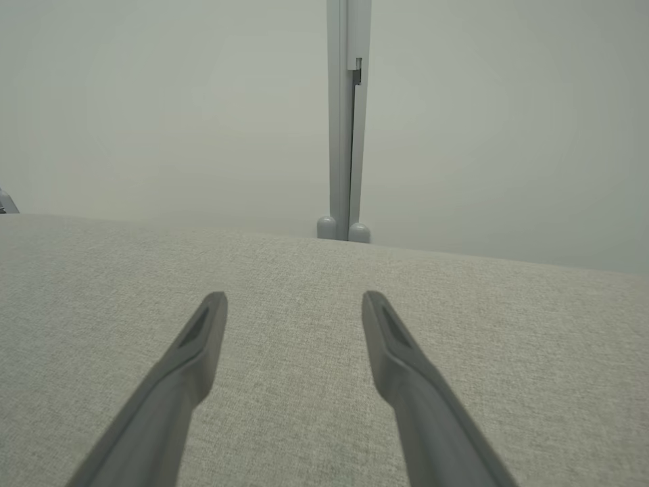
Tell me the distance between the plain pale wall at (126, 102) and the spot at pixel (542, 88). Approx. 713 mm.
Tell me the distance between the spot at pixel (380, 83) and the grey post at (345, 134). Approx. 97 mm.
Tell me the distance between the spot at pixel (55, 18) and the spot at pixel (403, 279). Approx. 810 mm.
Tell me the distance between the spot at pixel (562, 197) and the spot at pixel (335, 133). Approx. 360 mm.
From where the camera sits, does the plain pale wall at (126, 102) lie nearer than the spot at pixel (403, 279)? No.
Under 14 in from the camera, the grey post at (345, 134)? No.
